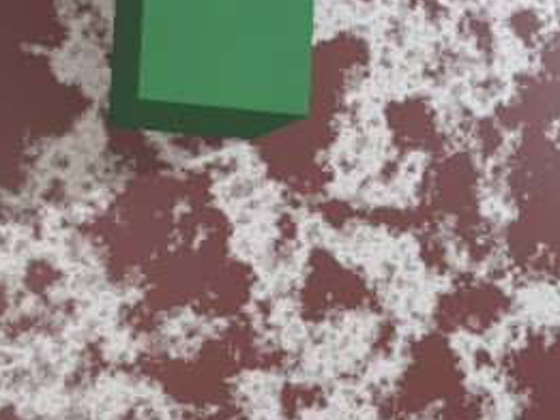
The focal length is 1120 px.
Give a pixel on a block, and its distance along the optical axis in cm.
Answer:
[213,7], 37.3 cm

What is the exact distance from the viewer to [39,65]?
0.436 m

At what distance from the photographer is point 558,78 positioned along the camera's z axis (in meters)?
0.495

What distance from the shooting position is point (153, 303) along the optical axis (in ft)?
1.454

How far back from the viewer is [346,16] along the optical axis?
47.0cm

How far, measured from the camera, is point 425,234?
18.71 inches

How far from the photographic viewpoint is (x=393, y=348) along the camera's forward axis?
0.469 meters

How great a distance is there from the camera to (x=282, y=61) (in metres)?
0.379
